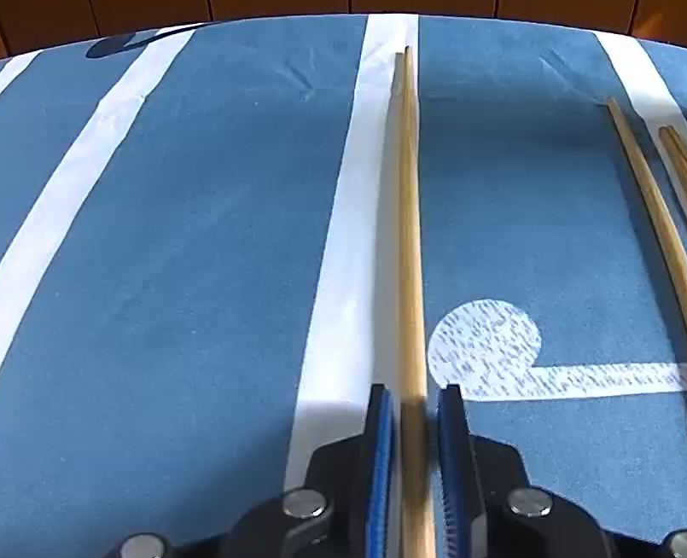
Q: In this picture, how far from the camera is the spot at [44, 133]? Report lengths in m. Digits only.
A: 0.230
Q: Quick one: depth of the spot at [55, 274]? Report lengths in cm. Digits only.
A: 16.9
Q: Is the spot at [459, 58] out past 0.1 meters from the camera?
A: yes
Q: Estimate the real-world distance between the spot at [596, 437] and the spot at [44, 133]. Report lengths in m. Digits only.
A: 0.271
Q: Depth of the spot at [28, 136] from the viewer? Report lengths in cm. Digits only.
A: 23.1
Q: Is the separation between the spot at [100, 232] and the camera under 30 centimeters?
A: yes
